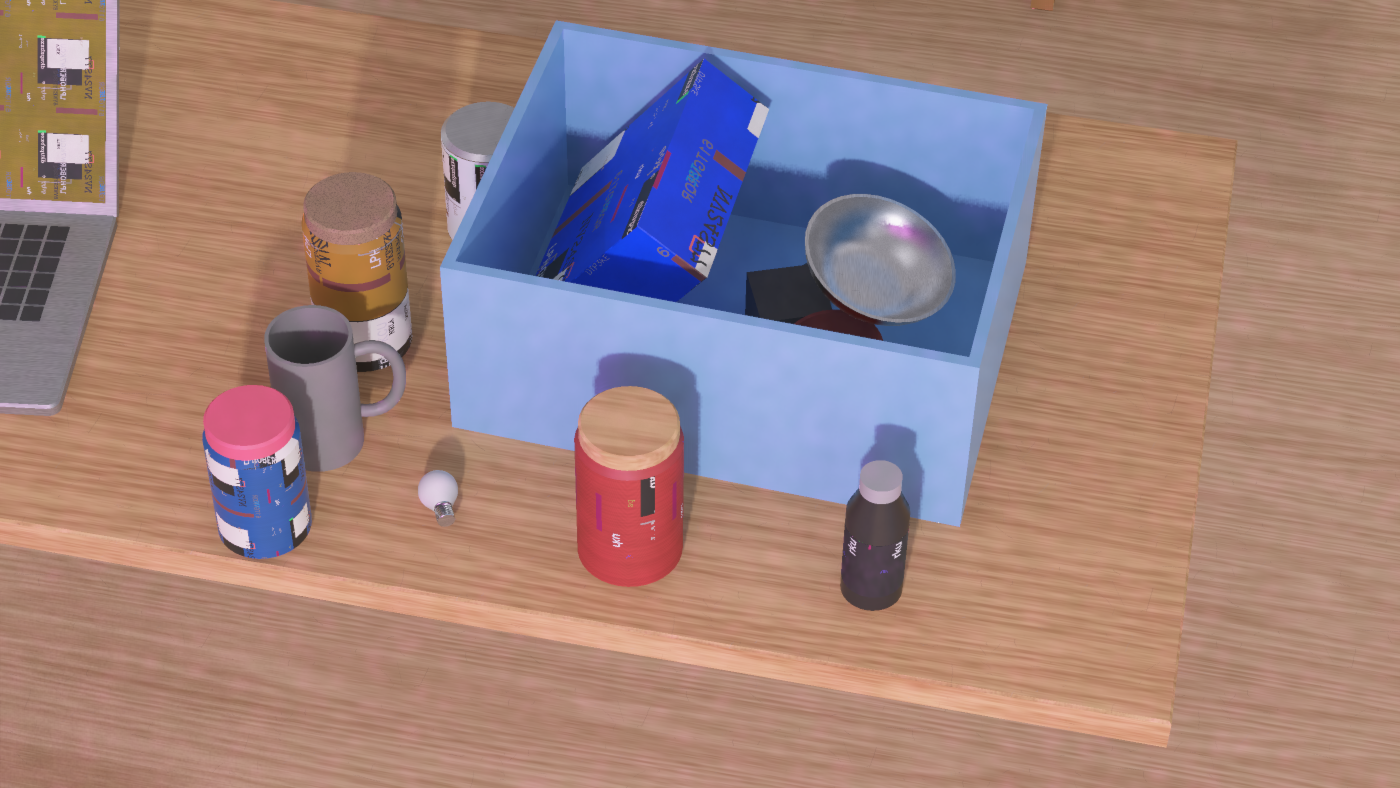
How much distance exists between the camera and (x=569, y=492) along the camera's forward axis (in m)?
2.062

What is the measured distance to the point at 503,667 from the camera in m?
2.890

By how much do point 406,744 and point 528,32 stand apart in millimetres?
1183

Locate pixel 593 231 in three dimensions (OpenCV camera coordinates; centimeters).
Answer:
(-8.2, -12.5, 209.8)

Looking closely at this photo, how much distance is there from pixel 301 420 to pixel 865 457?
0.422 metres

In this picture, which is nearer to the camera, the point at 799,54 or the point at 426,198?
the point at 426,198

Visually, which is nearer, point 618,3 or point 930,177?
point 930,177

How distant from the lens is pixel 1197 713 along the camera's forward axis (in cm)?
285.9

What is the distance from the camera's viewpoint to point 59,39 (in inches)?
87.69

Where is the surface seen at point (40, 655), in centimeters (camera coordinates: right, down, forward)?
(-70.2, 27.8, 289.3)

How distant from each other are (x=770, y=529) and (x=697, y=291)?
260 mm

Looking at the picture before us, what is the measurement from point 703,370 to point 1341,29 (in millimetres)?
1942

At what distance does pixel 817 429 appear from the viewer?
200.7 centimetres

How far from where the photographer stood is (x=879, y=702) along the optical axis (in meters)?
2.864

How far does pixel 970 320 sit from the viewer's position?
7.195 ft

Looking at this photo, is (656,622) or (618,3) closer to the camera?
(656,622)

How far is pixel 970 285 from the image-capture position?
87.47 inches
